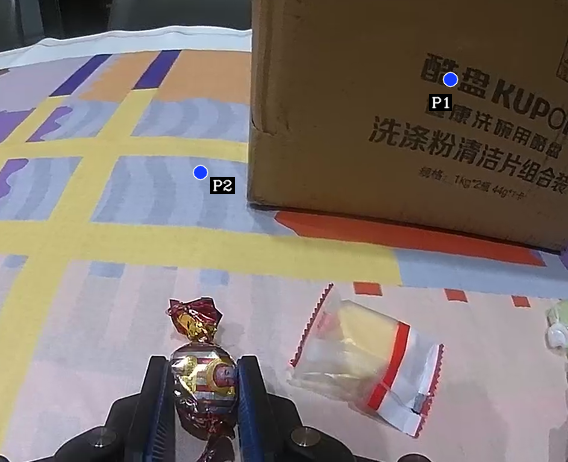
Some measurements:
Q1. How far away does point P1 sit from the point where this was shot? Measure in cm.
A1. 13.5 cm

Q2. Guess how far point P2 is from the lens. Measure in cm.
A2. 20.5 cm

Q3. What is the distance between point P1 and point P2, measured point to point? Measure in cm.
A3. 14.1 cm

